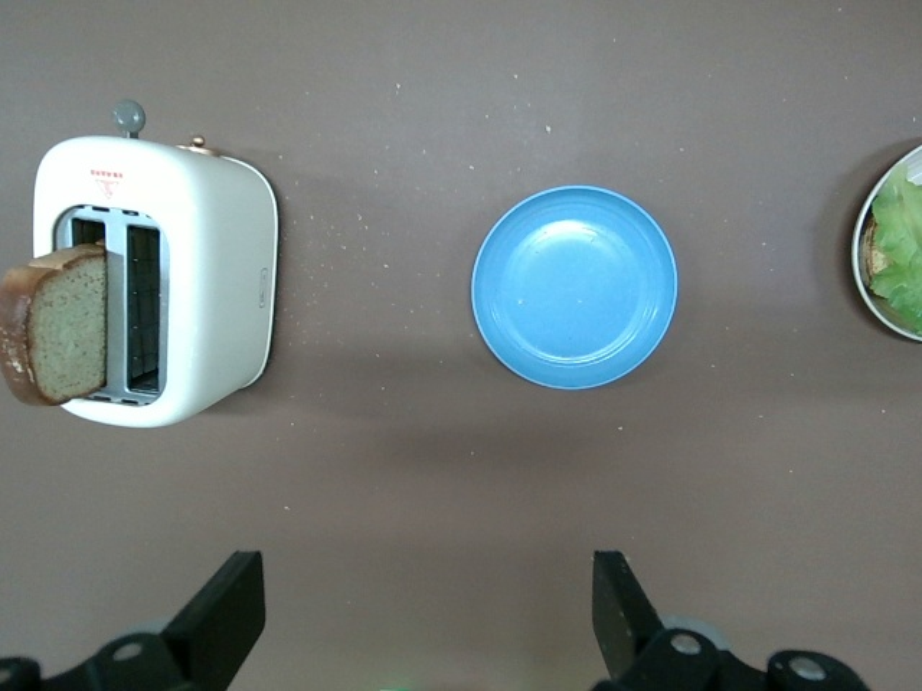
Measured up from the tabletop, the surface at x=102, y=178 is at 0.16 m.
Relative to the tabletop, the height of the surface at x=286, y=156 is 0.00 m.
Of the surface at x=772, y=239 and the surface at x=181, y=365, the surface at x=181, y=365 is higher.
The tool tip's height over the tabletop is 0.42 m.
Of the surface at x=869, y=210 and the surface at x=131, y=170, the surface at x=869, y=210 is lower.
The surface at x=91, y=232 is 0.14 m above the tabletop.
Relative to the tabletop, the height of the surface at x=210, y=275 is 0.15 m.
